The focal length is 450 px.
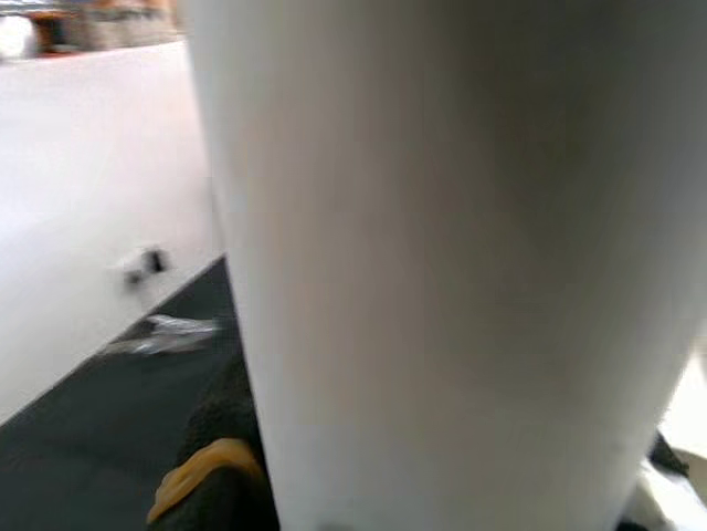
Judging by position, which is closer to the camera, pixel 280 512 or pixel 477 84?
pixel 477 84

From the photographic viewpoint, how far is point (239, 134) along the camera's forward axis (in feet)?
0.15

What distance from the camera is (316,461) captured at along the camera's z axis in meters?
0.06

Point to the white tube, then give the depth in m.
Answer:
(442, 266), 0.043 m

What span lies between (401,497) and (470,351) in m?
0.03

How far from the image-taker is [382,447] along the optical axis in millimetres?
56

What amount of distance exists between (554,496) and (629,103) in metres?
0.05

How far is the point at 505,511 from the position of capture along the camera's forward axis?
0.202ft

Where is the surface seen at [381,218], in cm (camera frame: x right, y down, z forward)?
(0.2, -0.4, 4.2)

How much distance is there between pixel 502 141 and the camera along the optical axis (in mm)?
38

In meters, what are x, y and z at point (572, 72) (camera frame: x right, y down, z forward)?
(0.017, -0.015, 0.036)

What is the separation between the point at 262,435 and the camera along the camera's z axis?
2.62 inches

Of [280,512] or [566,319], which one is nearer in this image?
[566,319]

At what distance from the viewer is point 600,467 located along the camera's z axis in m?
0.06

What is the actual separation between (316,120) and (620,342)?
4.0 centimetres

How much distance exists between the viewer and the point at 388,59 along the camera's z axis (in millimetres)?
36

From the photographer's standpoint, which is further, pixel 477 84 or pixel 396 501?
pixel 396 501
